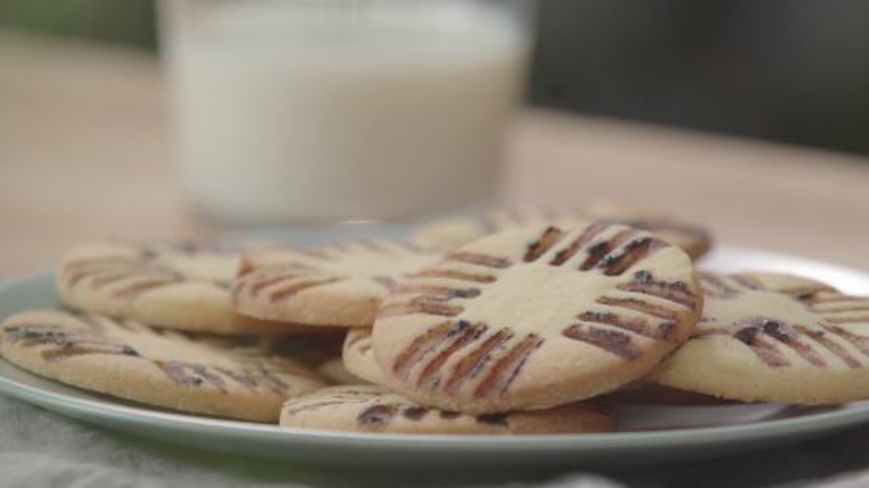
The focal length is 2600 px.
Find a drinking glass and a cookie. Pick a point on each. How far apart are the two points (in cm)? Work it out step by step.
Drinking glass: pixel (342, 64), depth ~ 60.2 cm
Cookie: pixel (426, 418), depth ~ 38.4 cm
Difference in the image plane ~ 6.8 cm
Depth difference = 60.2 - 38.4 = 21.8 cm
Total distance = sqrt(difference in the image plane**2 + depth difference**2) = sqrt(6.8**2 + 21.8**2) = 22.8 cm
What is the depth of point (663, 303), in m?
0.39
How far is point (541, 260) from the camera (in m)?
0.41
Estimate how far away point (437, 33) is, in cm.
61.4
